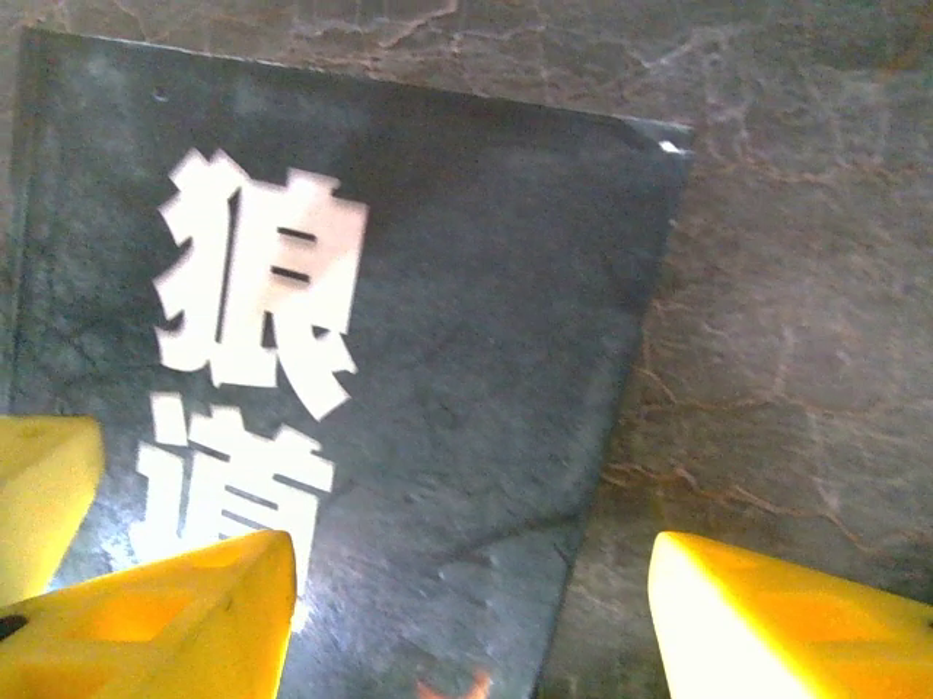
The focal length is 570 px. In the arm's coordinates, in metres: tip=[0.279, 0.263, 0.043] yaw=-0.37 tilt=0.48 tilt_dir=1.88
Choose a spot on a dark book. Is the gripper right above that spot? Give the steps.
Dark book: at (338, 305)
Going straight down, the gripper lands at: (493, 532)
Gap right in the picture ~ -0.029 m
Gap up in the picture ~ 0.041 m
Picture right, in the arm's axes = (cos(yaw), sin(yaw)) = (cos(-0.37), sin(-0.37)) = (0.932, -0.362)
Picture up, in the arm's axes = (-sin(yaw), cos(yaw)) = (0.362, 0.932)
Move = gap right * picture right + gap up * picture up = -0.029 * (0.932, -0.362) + 0.041 * (0.362, 0.932) = (-0.012, 0.049) m
New position = tip + move = (0.279, 0.263) + (-0.012, 0.049) = (0.267, 0.312) m
Distance to move = sqrt((-0.012)**2 + 0.049**2) = 0.050 m
Lined up (within 0.02 m)? 0.050 >= 0.02, so no
